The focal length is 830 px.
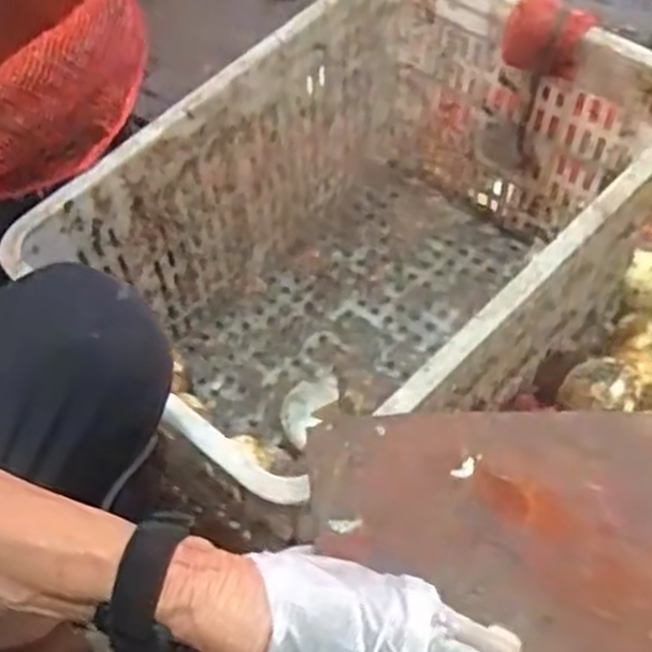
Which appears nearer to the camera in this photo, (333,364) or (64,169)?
(64,169)

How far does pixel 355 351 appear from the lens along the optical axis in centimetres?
93.5

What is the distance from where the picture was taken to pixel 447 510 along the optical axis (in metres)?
0.52

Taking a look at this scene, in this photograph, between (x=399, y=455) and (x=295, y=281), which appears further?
(x=295, y=281)

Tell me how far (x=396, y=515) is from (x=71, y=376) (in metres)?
0.22

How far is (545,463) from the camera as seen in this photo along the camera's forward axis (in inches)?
21.44

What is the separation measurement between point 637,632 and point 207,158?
1.859ft

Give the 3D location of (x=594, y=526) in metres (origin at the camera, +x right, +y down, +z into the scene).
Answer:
(0.164, 0.124, 0.514)

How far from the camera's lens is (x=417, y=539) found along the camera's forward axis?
504 millimetres

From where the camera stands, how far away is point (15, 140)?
67.2 centimetres

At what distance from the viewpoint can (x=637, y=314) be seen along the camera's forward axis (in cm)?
100.1

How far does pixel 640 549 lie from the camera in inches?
19.91

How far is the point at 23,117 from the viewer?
666 mm

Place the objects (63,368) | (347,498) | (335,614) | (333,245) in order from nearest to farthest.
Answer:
(335,614), (63,368), (347,498), (333,245)

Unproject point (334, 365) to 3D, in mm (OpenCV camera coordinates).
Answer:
(9, 45, 921)

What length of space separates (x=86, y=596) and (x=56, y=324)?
0.480 feet

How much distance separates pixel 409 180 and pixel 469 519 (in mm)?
640

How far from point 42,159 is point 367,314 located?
15.95 inches

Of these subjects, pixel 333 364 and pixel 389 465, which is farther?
pixel 333 364

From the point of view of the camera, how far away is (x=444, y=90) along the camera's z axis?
0.98 m

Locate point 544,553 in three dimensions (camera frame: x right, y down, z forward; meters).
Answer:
(0.132, 0.139, 0.503)

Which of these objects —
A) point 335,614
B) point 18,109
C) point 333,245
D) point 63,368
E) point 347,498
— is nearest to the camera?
point 335,614

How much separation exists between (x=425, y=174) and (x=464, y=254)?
0.13 meters
